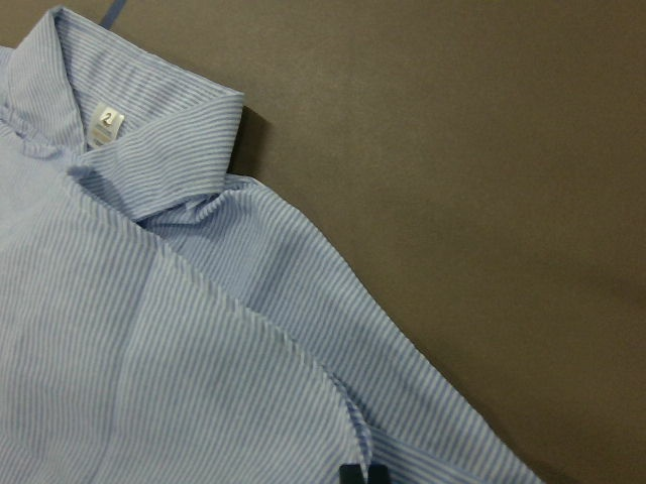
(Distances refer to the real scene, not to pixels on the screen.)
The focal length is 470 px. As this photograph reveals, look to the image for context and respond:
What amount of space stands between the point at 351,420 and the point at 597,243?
0.104 metres

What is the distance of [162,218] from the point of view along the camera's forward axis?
220 mm

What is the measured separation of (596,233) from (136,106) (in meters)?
0.221

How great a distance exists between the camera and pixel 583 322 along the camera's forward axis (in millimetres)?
154

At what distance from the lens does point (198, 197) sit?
0.206 metres

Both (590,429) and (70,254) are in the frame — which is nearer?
(590,429)

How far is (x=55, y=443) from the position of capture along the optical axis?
0.213 m

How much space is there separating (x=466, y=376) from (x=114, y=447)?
0.151 m

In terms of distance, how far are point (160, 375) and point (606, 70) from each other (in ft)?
0.665

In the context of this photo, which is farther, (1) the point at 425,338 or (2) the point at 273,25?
(2) the point at 273,25

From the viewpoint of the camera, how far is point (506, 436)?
15.6 cm

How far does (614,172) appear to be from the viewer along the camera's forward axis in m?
0.159

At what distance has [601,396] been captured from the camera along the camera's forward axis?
0.148 meters

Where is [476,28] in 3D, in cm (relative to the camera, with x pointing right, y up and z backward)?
(6.1, 8.5, -18.8)

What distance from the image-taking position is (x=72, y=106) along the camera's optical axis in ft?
0.872

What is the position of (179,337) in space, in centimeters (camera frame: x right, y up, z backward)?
(-5.7, -3.8, -18.4)

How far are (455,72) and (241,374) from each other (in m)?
0.147

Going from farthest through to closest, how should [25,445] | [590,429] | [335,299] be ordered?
1. [25,445]
2. [335,299]
3. [590,429]

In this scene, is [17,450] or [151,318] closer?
[151,318]

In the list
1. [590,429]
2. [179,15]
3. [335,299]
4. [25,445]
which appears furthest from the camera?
[179,15]

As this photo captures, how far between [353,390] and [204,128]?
0.427 feet

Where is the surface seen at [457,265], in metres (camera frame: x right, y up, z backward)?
(0.049, -0.009, -0.173)

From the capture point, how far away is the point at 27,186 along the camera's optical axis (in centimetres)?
25.2
